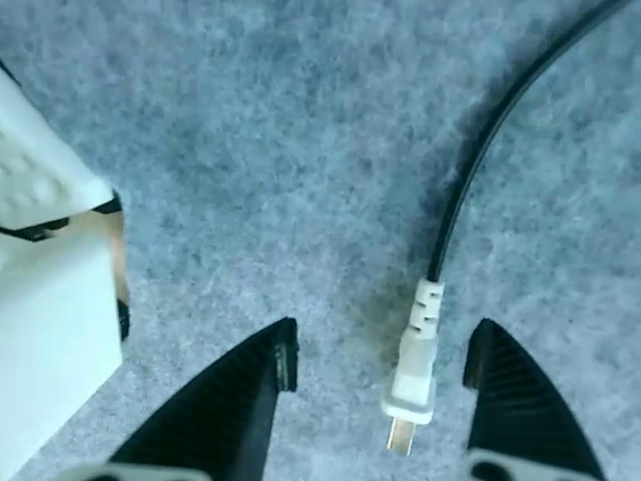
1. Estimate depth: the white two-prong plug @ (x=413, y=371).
Maybe 13.0 cm.
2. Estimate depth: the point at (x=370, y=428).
Maybe 16.6 cm.
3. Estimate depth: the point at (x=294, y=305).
Maybe 14.8 cm.
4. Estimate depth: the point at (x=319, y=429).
Maybe 17.0 cm.
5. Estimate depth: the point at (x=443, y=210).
Maybe 12.6 cm.
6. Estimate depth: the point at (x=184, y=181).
Maybe 13.4 cm.
